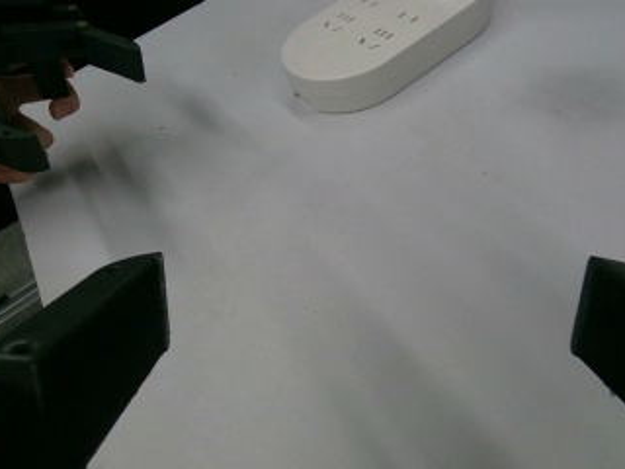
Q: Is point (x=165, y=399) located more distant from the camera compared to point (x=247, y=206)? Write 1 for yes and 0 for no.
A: 0
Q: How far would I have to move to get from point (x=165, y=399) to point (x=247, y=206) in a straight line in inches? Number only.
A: 4.9
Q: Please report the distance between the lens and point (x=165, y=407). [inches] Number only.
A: 8.5
